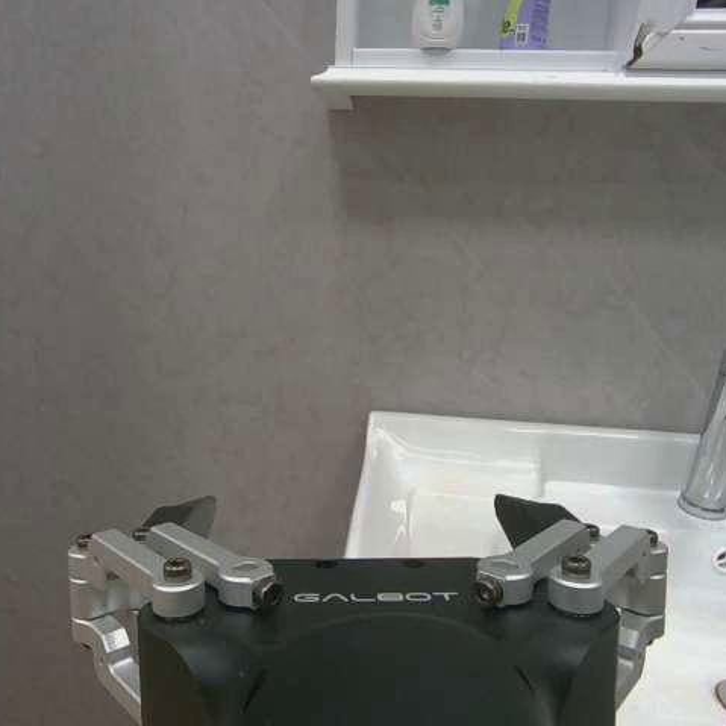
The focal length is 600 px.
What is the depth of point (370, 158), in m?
0.69
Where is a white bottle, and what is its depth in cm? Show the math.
Location: (438, 21)
Edge pixels: (413, 24), (463, 24)
Size in pixels = 463 - 413 = 50 px
Real size ≈ 4.8 cm
Distance from the camera = focal length * real size / size in pixels = 600 * 4.8 / 50 = 57.6 cm
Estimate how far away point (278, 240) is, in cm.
73.0
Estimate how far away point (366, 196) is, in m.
0.70
